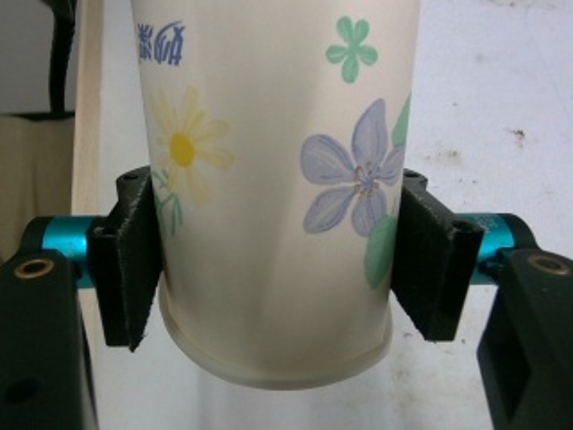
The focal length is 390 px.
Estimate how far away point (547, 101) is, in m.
0.26
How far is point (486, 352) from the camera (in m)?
0.07
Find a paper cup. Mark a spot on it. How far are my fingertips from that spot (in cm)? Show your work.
Where the fingertips would meet: at (266, 237), depth ~ 11.2 cm
Paper cup: at (276, 76), depth ~ 7.1 cm
Ahead = object depth - fingertip depth = 7.1 - 11.2 = -4.1 cm
Right of the fingertips ~ -0.1 cm
Down from the fingertips ~ -3.2 cm
Total distance = sqrt(ahead**2 + right**2 + down**2) = sqrt((-4.1)**2 + (-0.1)**2 + (-3.2)**2) = 5.2 cm
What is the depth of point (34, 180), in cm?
30.9
